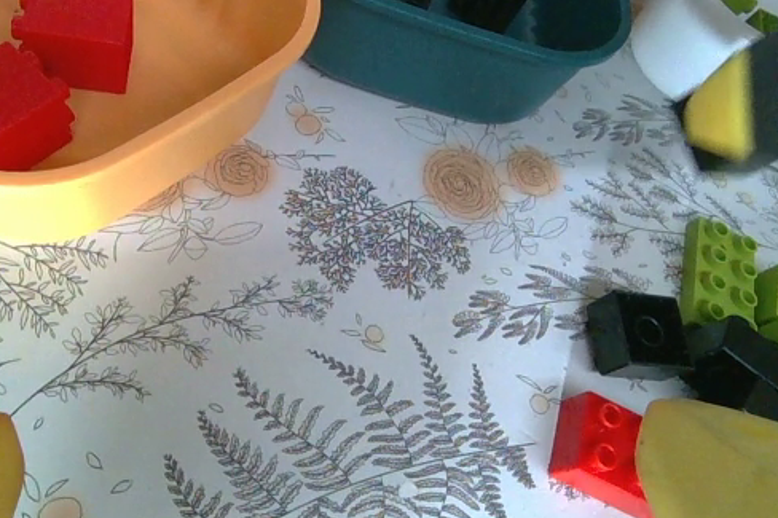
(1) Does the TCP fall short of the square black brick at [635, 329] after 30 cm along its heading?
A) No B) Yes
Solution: A) No
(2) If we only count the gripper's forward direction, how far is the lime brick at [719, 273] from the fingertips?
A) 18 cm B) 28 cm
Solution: A) 18 cm
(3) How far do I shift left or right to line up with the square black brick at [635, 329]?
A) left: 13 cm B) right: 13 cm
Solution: B) right: 13 cm
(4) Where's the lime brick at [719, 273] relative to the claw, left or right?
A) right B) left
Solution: A) right
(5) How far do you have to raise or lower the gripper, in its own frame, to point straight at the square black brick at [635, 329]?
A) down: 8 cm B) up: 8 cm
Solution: A) down: 8 cm
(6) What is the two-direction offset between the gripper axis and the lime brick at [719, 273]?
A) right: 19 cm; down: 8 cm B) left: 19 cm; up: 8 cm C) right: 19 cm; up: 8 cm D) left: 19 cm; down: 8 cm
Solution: A) right: 19 cm; down: 8 cm
